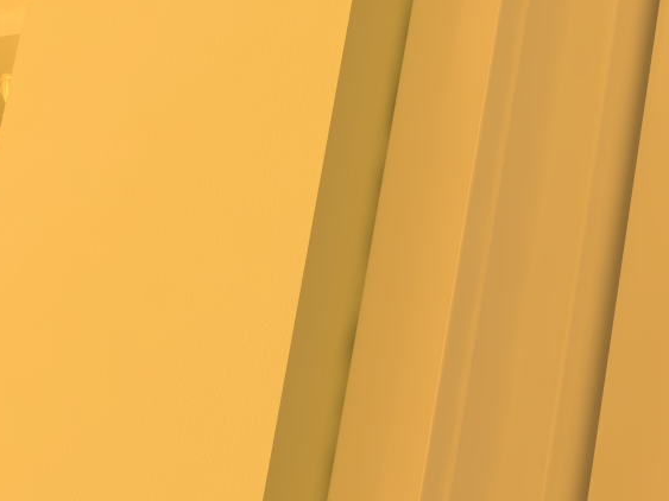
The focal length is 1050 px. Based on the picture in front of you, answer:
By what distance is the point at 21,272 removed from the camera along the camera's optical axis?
2.63 ft

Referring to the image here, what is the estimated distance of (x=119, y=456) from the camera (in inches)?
27.3

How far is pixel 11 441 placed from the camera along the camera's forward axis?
77 centimetres

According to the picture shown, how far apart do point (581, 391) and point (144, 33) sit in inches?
15.9

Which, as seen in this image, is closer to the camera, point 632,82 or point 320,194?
point 320,194

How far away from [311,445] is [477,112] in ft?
0.76

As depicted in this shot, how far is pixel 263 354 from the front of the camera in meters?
0.64

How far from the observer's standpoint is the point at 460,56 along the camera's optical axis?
2.22 feet

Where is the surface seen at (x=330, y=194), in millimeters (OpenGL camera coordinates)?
(-2, 35, -655)

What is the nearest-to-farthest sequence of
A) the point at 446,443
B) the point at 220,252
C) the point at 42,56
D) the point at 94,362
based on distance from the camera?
the point at 446,443
the point at 220,252
the point at 94,362
the point at 42,56

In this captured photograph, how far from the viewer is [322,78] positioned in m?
0.66

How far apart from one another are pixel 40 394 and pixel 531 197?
373 mm

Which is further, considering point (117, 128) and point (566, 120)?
point (117, 128)

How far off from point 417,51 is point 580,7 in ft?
0.41

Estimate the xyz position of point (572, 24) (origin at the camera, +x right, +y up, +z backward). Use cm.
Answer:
(16, 16, -73)

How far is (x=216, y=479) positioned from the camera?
64 cm

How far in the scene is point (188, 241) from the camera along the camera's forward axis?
70 centimetres

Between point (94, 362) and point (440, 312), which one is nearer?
point (440, 312)

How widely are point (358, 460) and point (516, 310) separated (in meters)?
0.15

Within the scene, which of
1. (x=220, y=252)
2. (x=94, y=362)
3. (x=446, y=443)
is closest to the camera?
(x=446, y=443)

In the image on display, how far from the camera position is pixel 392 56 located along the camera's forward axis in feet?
2.30

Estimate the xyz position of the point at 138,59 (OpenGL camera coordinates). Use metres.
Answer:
(-0.14, 0.14, -0.78)

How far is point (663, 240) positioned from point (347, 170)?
0.22m
